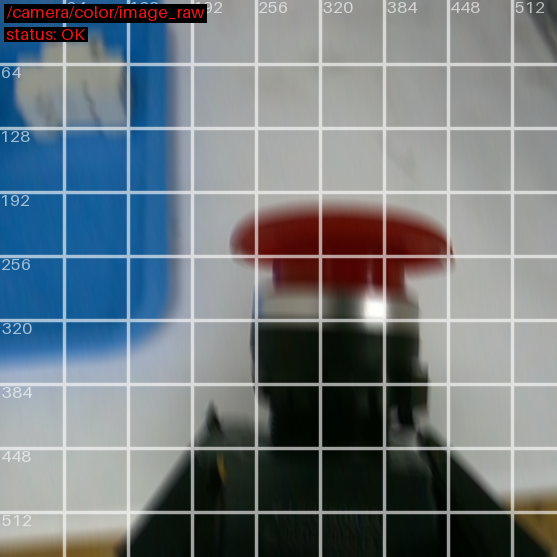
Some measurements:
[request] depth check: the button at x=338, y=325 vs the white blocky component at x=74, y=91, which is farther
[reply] The white blocky component
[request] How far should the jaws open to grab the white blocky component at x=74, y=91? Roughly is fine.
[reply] 8 centimeters
